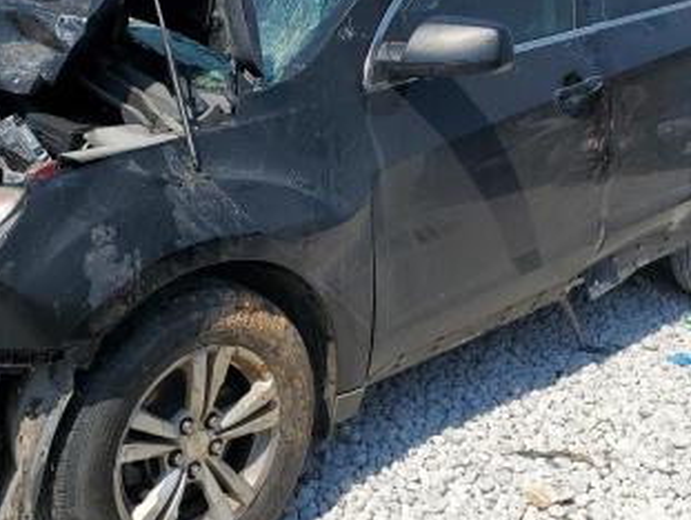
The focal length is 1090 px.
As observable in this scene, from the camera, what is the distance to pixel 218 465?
3.02 m

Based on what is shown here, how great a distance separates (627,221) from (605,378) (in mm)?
659

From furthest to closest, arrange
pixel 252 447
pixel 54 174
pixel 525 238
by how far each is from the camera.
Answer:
pixel 525 238, pixel 252 447, pixel 54 174

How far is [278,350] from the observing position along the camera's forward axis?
3.02m

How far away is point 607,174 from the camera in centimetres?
401

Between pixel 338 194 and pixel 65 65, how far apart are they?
851mm

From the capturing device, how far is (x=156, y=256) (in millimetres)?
2664

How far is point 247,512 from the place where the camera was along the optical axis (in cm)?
310

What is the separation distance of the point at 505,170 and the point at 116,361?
1495 millimetres

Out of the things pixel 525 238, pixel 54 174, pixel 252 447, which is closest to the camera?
pixel 54 174

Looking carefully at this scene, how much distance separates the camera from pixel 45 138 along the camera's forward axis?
115 inches

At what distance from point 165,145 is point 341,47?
0.64 metres

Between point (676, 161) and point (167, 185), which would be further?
point (676, 161)

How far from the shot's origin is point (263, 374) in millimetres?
3032

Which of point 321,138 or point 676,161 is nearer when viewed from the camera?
point 321,138

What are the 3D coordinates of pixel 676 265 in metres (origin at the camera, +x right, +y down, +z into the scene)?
(1.49, 0.02, 5.08)

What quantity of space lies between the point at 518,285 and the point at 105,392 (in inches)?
65.5

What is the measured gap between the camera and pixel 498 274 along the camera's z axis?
368 cm

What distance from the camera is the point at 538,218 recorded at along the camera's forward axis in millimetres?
3760

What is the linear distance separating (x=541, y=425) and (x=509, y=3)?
1.52 meters

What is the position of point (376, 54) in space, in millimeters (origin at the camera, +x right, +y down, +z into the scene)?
(89, -598, 3174)

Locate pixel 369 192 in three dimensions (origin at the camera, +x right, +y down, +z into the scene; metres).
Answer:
(0.07, -0.20, 3.15)
